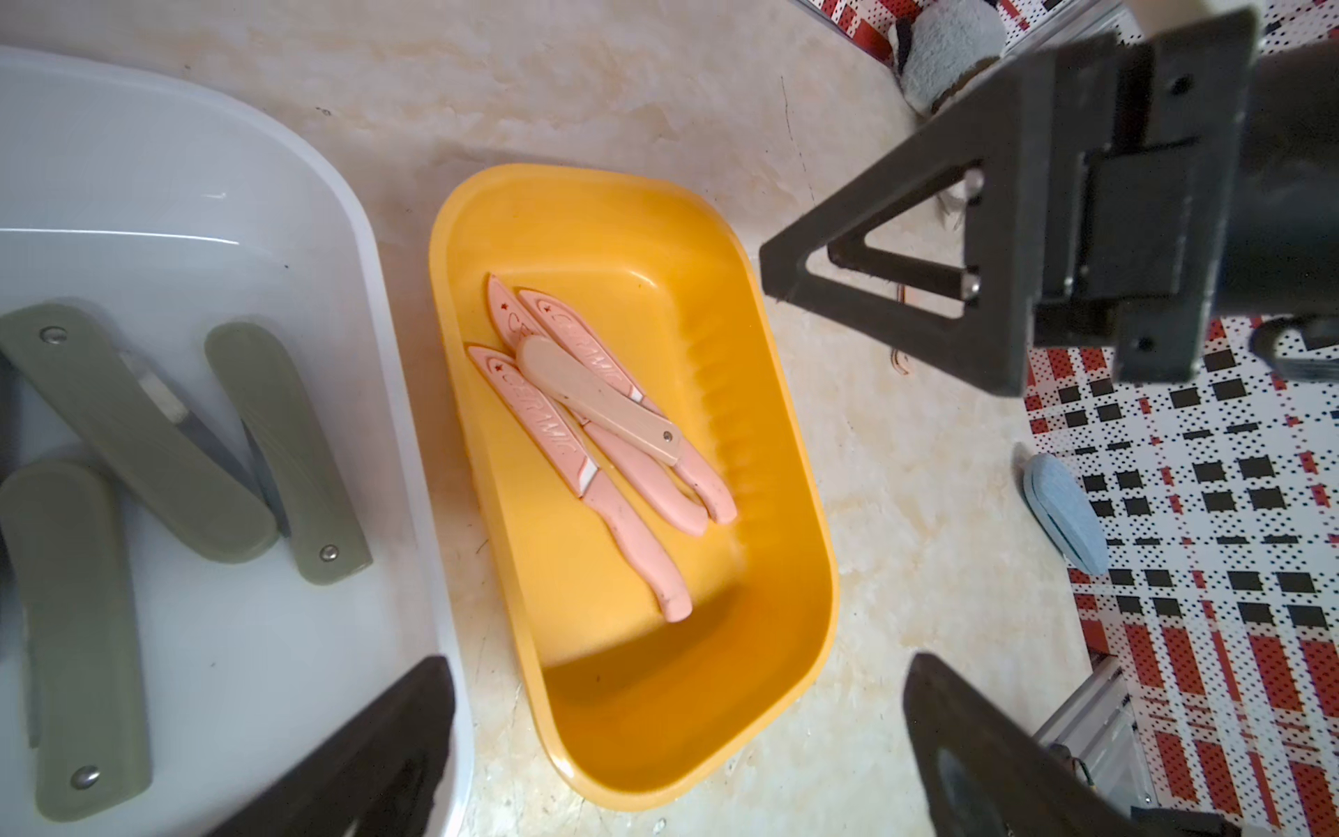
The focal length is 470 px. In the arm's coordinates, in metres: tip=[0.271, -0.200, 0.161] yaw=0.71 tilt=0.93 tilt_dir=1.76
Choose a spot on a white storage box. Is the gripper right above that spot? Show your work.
White storage box: at (216, 180)
Going straight down, the gripper lands at: (537, 634)
Error right in the picture ≈ -0.118 m
Error up in the picture ≈ 0.141 m
Picture right, in the arm's axes = (cos(yaw), sin(yaw)) = (cos(0.71), sin(0.71)) = (0.758, 0.652)
Picture up, in the arm's axes = (-sin(yaw), cos(yaw)) = (-0.652, 0.758)
Move = error right × picture right + error up × picture up = -0.118 × (0.758, 0.652) + 0.141 × (-0.652, 0.758) = (-0.181, 0.030) m
Goal = tip + move = (0.271, -0.200) + (-0.181, 0.030) = (0.090, -0.170) m
Distance to move = √((-0.181)² + 0.030²) = 0.183 m
Lined up (within 0.02 m)? 0.183 ≥ 0.02, so no
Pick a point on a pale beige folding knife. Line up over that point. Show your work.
Pale beige folding knife: at (602, 402)
Going straight down, the gripper lands at: (537, 634)
Error right in the picture ≈ 0.040 m
Error up in the picture ≈ 0.100 m
Picture right, in the arm's axes = (cos(yaw), sin(yaw)) = (cos(0.71), sin(0.71)) = (0.758, 0.652)
Picture up, in the arm's axes = (-sin(yaw), cos(yaw)) = (-0.652, 0.758)
Move = error right × picture right + error up × picture up = 0.040 × (0.758, 0.652) + 0.100 × (-0.652, 0.758) = (-0.035, 0.102) m
Goal = tip + move = (0.271, -0.200) + (-0.035, 0.102) = (0.236, -0.098) m
Distance to move = √((-0.035)² + 0.102²) = 0.108 m
Lined up before the move (within 0.02 m)? 0.108 ≥ 0.02, so no
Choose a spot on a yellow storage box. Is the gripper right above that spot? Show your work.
Yellow storage box: at (653, 689)
Going straight down, the gripper lands at: (537, 634)
Error right in the picture ≈ 0.080 m
Error up in the picture ≈ -0.034 m
Picture right, in the arm's axes = (cos(yaw), sin(yaw)) = (cos(0.71), sin(0.71)) = (0.758, 0.652)
Picture up, in the arm's axes = (-sin(yaw), cos(yaw)) = (-0.652, 0.758)
Move = error right × picture right + error up × picture up = 0.080 × (0.758, 0.652) + (-0.034) × (-0.652, 0.758) = (0.083, 0.026) m
Goal = tip + move = (0.271, -0.200) + (0.083, 0.026) = (0.354, -0.174) m
Distance to move = √(0.083² + 0.026²) = 0.087 m
Lined up (within 0.02 m)? 0.087 ≥ 0.02, so no
